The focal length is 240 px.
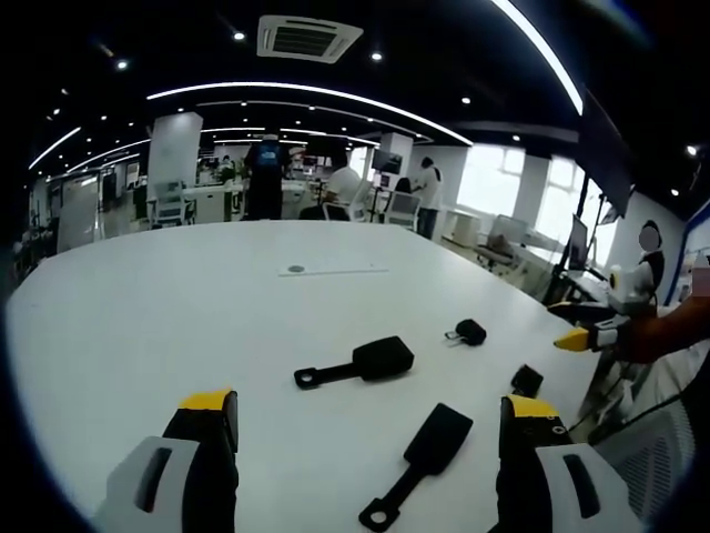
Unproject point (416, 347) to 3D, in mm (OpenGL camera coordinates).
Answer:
(81, -100, -378)

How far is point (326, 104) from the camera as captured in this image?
436.0 cm

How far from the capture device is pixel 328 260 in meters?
0.663

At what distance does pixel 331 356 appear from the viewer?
326 millimetres

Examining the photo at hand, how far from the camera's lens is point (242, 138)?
4.974m

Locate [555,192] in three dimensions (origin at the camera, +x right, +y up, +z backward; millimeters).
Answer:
(3979, 1997, -3523)

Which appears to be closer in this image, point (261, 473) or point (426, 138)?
point (261, 473)

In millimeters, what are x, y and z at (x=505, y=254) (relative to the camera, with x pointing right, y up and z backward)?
(1753, 406, -2621)

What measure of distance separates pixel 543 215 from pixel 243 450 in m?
5.617

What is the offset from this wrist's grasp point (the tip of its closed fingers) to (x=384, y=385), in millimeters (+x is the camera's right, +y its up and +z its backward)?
(18, -72, -176)

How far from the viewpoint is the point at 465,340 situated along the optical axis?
40.3cm

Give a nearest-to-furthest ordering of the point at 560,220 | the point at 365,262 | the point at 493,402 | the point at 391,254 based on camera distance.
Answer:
the point at 493,402, the point at 365,262, the point at 391,254, the point at 560,220

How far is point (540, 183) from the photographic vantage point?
372.5 cm

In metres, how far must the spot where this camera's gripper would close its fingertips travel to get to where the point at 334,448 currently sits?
0.141

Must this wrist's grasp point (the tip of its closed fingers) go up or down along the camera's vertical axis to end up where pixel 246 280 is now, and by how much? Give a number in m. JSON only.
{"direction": "up", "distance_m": 0.073}

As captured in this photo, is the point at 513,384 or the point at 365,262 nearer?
the point at 513,384

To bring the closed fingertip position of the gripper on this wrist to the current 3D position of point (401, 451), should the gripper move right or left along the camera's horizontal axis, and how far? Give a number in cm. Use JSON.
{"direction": "right", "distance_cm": 3.2}

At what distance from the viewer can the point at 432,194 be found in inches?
148.38

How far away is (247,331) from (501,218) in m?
3.437

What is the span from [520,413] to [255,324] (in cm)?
37.4

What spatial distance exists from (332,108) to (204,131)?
340.5 cm

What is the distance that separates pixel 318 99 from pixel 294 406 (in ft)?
19.641

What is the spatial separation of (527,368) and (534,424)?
331mm

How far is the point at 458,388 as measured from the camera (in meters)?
0.302

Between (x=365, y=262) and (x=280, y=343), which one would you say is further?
(x=365, y=262)

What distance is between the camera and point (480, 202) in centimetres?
504.1

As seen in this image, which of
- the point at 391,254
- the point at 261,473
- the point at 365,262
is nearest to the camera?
the point at 261,473
